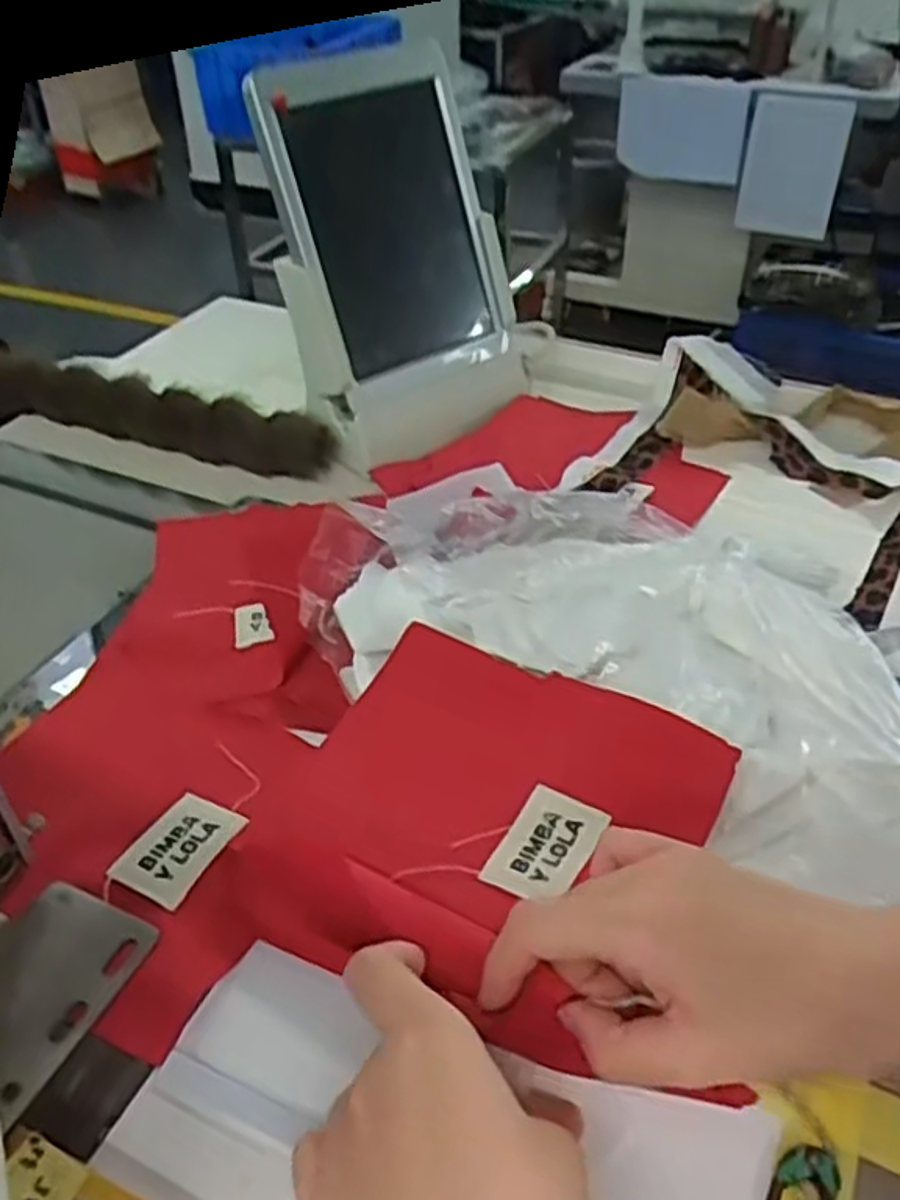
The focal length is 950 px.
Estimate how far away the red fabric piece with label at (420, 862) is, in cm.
39.1
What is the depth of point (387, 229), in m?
0.581
